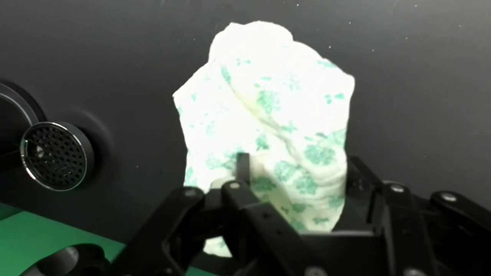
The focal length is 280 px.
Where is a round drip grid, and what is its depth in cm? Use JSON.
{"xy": [56, 152], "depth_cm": 34.7}
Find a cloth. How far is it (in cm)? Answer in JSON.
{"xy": [261, 102], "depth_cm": 15.1}
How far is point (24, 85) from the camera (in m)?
0.363
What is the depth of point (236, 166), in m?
0.151
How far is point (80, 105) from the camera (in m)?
0.360
